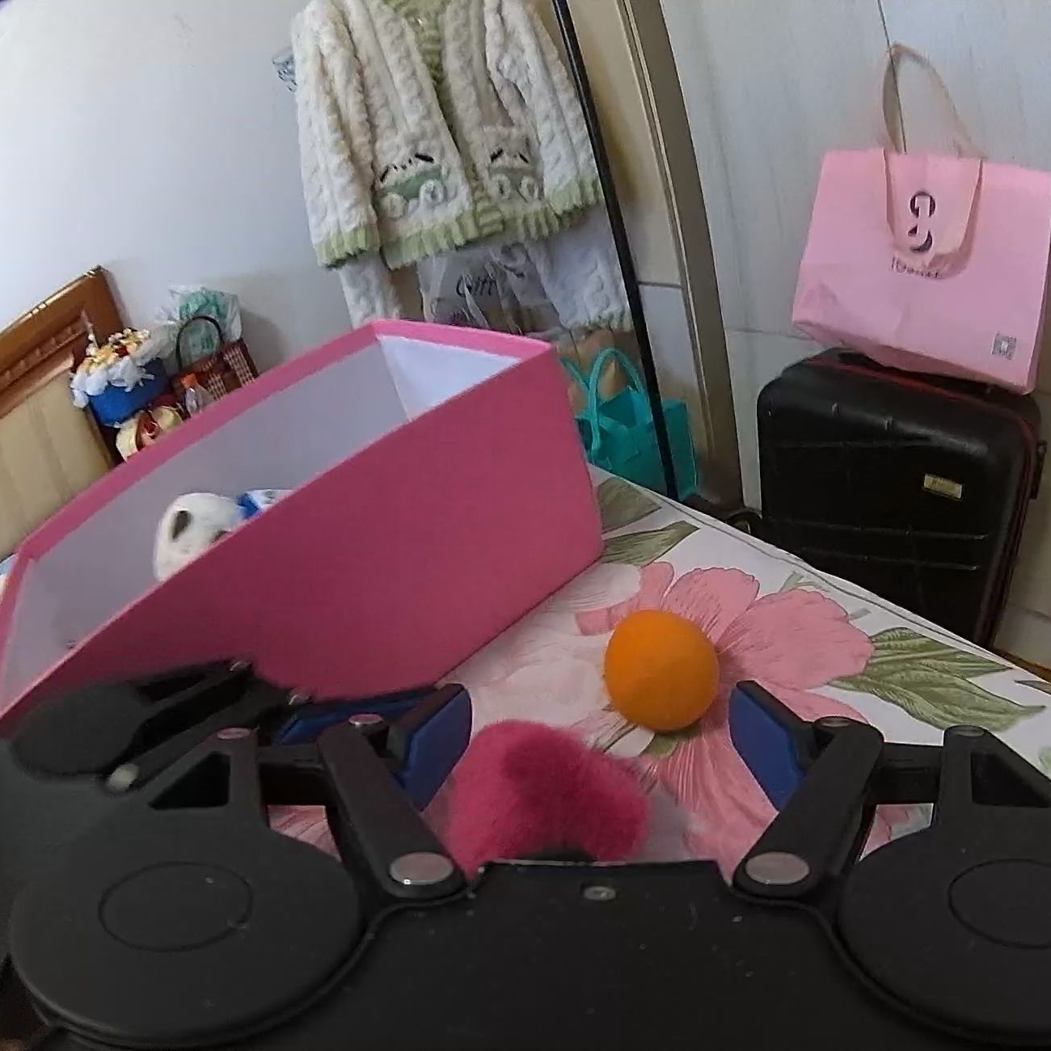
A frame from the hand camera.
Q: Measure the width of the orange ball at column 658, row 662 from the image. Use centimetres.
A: roughly 4.0 cm
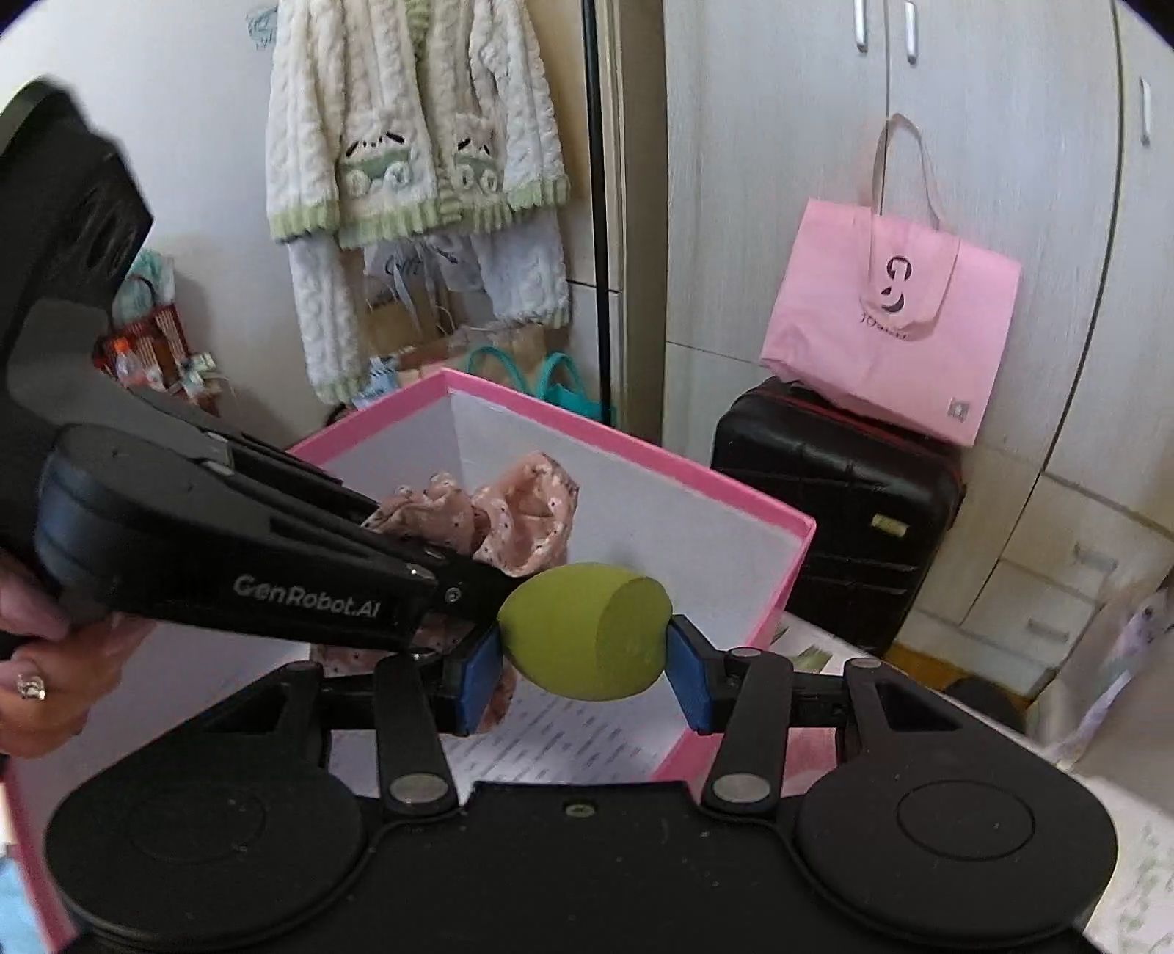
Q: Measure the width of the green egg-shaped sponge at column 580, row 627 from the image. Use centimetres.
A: roughly 4.0 cm
